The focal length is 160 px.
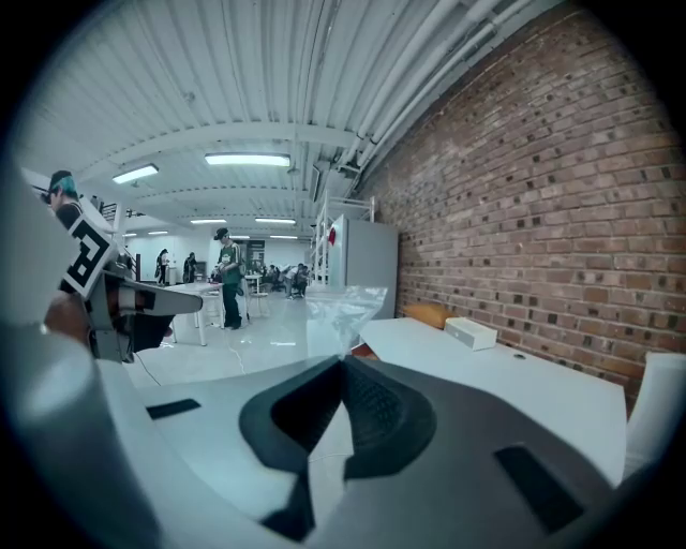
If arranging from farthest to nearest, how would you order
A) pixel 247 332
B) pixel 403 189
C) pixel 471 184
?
pixel 247 332 → pixel 403 189 → pixel 471 184

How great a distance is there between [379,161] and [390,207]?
0.823 meters

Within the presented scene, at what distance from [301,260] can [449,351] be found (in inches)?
165.46

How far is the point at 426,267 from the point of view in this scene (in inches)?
45.94

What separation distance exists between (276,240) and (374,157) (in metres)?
3.289

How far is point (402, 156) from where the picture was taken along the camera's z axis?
141.4 centimetres

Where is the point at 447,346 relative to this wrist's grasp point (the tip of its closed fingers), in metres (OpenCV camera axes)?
(0.476, 0.279, 0.529)

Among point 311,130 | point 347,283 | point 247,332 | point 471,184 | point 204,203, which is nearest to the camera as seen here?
point 471,184

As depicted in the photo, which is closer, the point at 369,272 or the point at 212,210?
the point at 369,272

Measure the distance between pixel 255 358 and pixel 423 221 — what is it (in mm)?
2238

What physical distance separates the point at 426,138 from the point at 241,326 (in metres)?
3.532

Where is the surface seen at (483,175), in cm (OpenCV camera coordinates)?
(78.4, -56.4, 65.9)

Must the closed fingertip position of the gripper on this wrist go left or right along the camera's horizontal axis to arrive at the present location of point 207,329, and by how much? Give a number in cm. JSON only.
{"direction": "left", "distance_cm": 226.0}

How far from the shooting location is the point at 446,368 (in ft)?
1.571

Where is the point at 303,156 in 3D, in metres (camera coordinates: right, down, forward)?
(-0.677, -1.929, 2.232)

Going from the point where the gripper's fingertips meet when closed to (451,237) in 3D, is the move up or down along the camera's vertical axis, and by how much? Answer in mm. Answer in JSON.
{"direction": "up", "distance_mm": 296}

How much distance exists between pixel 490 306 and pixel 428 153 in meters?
1.234

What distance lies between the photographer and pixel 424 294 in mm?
1164

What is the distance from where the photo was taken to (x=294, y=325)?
9.135 ft

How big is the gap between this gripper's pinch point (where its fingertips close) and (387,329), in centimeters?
86.2

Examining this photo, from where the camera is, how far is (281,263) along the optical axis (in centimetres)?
428.8

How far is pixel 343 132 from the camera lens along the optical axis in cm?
173.4

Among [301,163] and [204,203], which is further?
[204,203]

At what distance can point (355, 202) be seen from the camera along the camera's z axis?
1922 mm

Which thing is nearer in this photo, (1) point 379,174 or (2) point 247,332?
(1) point 379,174

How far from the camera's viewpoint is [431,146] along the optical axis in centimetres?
101.7

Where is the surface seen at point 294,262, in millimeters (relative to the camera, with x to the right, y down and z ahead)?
(-1423, -348, 4343)
